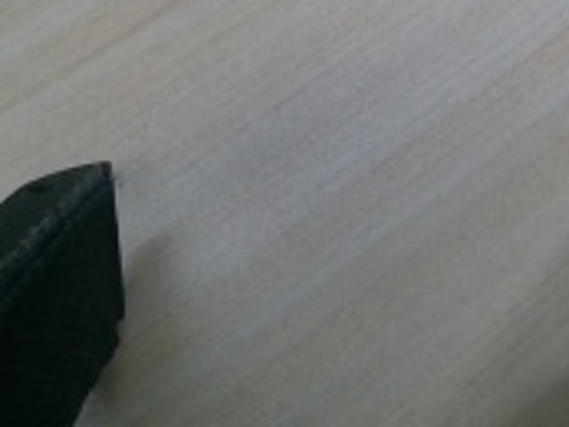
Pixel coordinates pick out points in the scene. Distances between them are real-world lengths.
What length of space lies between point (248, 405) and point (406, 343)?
0.94 inches

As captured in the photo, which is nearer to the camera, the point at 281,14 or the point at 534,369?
the point at 534,369

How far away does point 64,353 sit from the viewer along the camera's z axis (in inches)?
3.10

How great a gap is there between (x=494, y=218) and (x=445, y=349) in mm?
22

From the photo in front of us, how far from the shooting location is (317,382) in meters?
0.10

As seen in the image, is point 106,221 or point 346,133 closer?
point 106,221

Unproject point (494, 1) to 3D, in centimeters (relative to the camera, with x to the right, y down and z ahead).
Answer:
(3.7, -3.7, 12.1)

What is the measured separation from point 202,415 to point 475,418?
3.8cm

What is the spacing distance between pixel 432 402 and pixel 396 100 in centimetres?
4.8

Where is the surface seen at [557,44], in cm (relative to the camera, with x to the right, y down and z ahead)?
(4.7, -2.9, 11.7)

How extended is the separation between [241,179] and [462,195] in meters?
0.04

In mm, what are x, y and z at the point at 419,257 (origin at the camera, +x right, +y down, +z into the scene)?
(20, 7, 107)

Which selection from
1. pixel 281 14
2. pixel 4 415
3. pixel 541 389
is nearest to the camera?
pixel 4 415

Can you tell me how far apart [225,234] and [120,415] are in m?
0.03

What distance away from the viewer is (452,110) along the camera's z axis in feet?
0.38

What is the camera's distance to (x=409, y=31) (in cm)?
12.0

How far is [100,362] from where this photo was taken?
0.10 meters

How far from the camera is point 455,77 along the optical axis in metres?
0.12

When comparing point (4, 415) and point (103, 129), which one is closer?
point (4, 415)

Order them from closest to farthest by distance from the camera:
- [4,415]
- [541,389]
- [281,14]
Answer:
[4,415] < [541,389] < [281,14]

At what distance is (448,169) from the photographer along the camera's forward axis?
111mm

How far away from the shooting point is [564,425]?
9.8 cm

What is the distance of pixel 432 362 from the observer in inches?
4.03
